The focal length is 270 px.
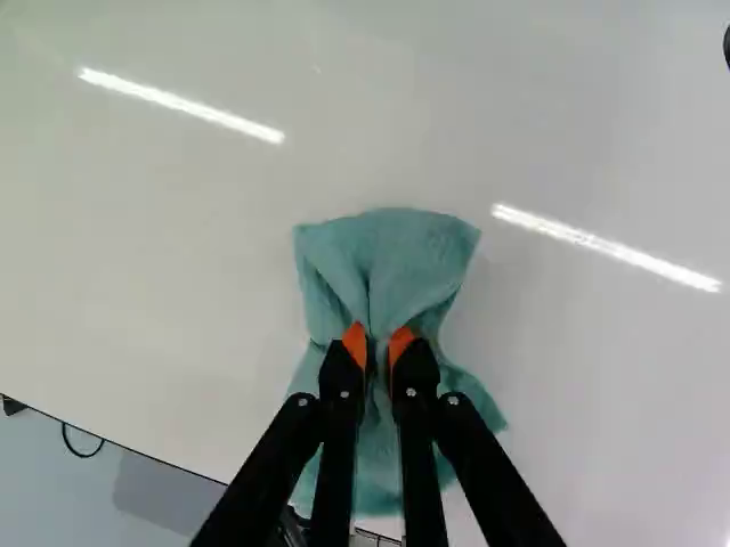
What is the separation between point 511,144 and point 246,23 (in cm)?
24.7

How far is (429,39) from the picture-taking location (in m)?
0.226

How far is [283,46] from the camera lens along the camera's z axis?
227 millimetres

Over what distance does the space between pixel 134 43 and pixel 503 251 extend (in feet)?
1.200

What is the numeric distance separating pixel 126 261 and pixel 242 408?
0.510 feet

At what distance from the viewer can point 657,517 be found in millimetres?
208

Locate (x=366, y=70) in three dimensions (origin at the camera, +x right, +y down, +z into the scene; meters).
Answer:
(-0.007, -0.177, 0.225)

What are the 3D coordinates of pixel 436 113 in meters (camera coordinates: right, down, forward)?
(0.050, -0.140, 0.223)

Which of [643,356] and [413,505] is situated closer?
[413,505]

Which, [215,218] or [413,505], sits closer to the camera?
[413,505]

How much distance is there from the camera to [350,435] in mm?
107

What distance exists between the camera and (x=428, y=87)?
8.83 inches

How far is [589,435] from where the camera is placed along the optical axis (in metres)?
0.212

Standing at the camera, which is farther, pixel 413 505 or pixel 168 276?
pixel 168 276

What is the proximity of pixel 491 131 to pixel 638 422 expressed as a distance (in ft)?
0.868

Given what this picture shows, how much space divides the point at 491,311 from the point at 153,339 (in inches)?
10.84

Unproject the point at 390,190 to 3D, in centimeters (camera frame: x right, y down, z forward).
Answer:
(1.3, -7.5, 22.2)

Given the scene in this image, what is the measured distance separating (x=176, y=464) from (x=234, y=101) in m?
0.304

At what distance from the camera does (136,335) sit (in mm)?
221

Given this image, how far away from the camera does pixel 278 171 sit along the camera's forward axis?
0.223m

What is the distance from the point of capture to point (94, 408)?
220mm
